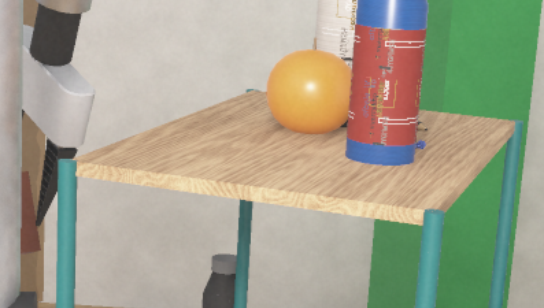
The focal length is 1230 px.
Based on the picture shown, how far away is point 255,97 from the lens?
117.4 cm

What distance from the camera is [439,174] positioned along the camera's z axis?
2.925 ft

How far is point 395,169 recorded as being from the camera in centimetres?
90.1

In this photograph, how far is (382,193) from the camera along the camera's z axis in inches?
32.36
